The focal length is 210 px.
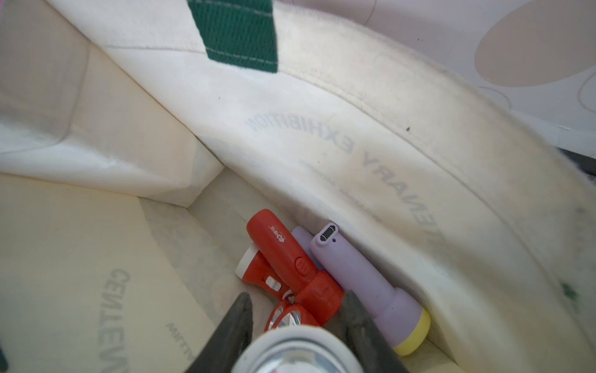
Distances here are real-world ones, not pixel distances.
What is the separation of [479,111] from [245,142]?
172mm

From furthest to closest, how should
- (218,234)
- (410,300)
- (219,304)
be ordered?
(218,234) → (219,304) → (410,300)

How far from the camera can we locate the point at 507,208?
87 mm

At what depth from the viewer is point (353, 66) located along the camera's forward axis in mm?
95

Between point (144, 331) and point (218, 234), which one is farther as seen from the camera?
point (218, 234)

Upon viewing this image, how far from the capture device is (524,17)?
7.63 inches

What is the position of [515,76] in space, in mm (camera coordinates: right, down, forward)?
(255, -118, 242)

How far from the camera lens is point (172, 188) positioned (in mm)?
211

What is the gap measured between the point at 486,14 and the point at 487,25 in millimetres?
11

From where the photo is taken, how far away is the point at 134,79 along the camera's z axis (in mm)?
132

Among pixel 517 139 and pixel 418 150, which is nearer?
pixel 517 139

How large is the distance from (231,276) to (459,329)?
21.8 cm

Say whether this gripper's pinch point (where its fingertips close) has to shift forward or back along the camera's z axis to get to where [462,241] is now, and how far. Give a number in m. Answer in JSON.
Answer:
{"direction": "forward", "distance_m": 0.018}

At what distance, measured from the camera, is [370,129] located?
0.368 feet

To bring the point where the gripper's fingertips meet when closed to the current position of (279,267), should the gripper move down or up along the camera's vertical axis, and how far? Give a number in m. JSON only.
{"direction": "down", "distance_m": 0.028}

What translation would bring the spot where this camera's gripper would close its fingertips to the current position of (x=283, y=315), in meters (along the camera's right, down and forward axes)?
(-0.012, 0.054, 0.084)

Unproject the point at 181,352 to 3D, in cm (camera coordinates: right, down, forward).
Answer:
(-8.4, 11.4, 15.2)

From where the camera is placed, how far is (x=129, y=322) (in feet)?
0.459

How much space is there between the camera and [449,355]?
0.173 m

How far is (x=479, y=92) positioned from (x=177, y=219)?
11.10 inches

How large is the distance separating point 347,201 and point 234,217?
166 millimetres

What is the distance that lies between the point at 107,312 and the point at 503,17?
39.8cm

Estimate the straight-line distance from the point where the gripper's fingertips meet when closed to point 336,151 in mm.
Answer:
90

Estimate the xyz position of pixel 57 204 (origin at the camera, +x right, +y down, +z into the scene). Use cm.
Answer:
(-15.8, 1.2, 13.8)

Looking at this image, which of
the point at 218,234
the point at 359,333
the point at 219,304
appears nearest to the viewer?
the point at 359,333

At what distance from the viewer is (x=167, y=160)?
178mm

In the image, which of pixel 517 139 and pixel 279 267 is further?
pixel 279 267
